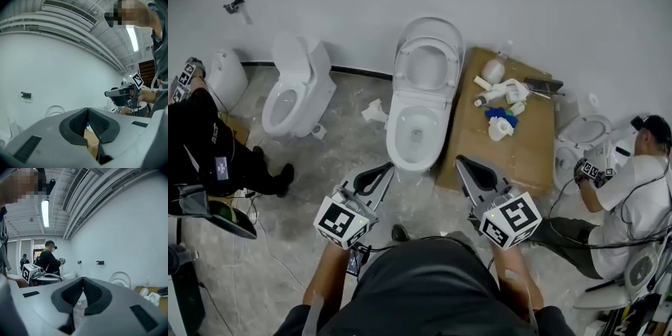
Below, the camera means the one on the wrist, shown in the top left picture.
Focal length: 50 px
How far from the camera would you say the surface at (80,72) is (millimeters)? Reply in plain English.

It's about 1199 mm away.

Okay, the surface at (75,103) versus the surface at (83,82): which one's closer to the camera? Reply in plain English.

The surface at (75,103).

How far is the surface at (108,88) from me, looking through this camera (millimeters)? Reply in plain English.

It's about 1743 mm away.

